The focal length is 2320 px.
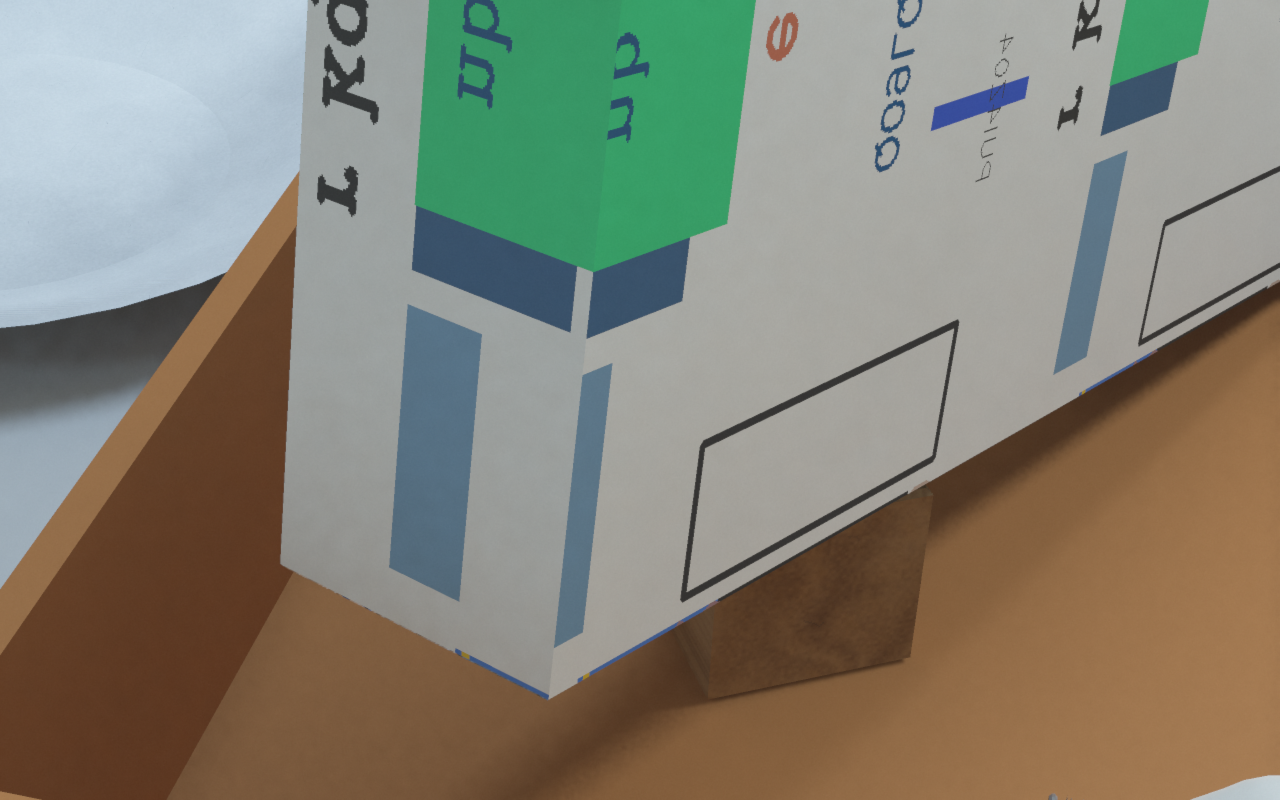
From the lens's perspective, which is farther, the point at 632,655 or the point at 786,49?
the point at 632,655

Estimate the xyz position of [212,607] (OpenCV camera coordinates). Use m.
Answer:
(-0.075, 0.036, 0.408)

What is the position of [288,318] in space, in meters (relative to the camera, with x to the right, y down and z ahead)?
(-0.064, -0.015, 0.423)

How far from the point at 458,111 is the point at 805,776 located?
16.0 centimetres

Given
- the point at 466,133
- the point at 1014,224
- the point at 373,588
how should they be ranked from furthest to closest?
the point at 1014,224, the point at 373,588, the point at 466,133

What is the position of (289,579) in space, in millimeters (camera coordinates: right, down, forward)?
(-68, 35, 449)

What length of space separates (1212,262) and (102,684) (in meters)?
0.243

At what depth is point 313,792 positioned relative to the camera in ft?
1.322

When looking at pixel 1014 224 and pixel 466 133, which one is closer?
pixel 466 133

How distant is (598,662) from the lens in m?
0.329

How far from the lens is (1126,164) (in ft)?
1.389

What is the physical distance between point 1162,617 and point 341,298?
0.199 m

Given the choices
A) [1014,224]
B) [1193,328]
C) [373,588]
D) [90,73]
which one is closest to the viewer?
[373,588]

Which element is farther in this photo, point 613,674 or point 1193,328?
point 1193,328

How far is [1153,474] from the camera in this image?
488mm

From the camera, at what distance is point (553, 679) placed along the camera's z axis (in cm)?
32.1

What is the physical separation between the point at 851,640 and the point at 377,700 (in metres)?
0.088

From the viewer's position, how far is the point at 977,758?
0.416 m

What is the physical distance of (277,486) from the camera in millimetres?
433

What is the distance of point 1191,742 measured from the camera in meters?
0.422

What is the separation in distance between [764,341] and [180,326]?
224 mm

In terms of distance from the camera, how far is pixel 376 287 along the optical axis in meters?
0.320

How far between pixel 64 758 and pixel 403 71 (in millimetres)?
122
